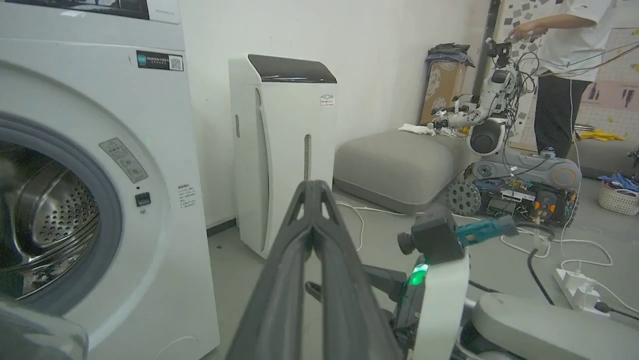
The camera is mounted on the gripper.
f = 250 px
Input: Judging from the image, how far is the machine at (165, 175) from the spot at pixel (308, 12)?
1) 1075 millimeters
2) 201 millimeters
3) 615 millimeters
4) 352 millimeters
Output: 1)
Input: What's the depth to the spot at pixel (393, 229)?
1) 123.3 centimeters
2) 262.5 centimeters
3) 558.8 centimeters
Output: 1)
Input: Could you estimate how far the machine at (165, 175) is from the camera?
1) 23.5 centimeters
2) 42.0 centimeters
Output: 2)
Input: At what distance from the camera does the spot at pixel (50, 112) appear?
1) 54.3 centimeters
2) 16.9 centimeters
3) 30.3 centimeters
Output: 3)
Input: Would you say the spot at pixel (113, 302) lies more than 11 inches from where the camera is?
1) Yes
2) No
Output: 1)
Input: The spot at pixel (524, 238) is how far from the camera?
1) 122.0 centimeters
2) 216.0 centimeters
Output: 1)
